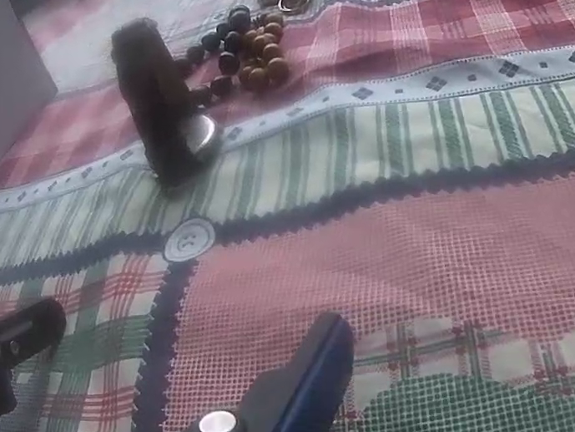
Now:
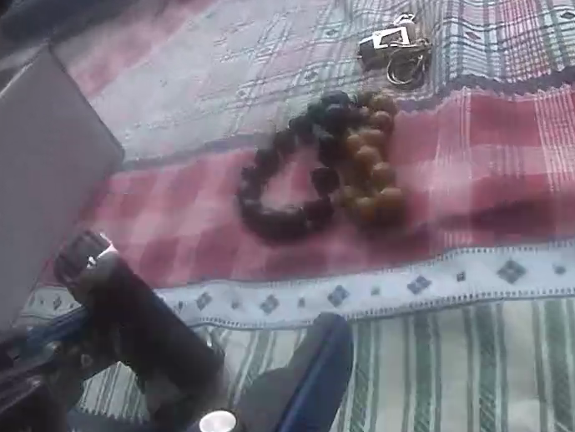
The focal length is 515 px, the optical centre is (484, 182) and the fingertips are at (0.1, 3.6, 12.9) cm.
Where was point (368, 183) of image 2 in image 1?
[261, 60]
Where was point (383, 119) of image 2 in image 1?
[275, 27]
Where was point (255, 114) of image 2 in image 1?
[172, 45]
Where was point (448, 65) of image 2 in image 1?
out of view
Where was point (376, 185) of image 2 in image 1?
[267, 59]
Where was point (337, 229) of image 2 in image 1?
[236, 97]
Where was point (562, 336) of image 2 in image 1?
[397, 122]
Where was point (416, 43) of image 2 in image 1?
out of view
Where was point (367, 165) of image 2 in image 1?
[261, 46]
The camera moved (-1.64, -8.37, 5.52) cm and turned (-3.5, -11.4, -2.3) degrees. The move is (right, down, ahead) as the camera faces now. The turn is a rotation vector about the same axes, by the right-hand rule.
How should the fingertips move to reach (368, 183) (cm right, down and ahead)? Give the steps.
In image 1: (261, 60)
Lens distortion: too large to triangulate
Estimated depth ≈ 20.2 cm
Right of the camera ≈ -4.7 cm
Down from the camera ≈ 0.0 cm
From the fingertips = (right, down, depth) − fingertips = (-4.7, 0.0, 20.2) − (0.1, 3.6, 12.9) = (-4.8, -3.6, 7.3) cm
Between the fingers? no
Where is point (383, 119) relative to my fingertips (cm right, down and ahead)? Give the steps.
In image 1: (275, 27)
Lens distortion: too large to triangulate
Estimated depth ≈ 22.9 cm
Right of the camera = (x − centre x) × depth ÷ focal length = (383 − 484) × 22.9 ÷ 515 = -4.5 cm
Down from the camera = (y − centre y) × depth ÷ focal length = (119 − 182) × 22.9 ÷ 515 = -2.8 cm
From the fingertips = (right, down, depth) − fingertips = (-4.5, -2.8, 22.9) − (0.1, 3.6, 12.9) = (-4.6, -6.4, 10.0) cm
Between the fingers? no
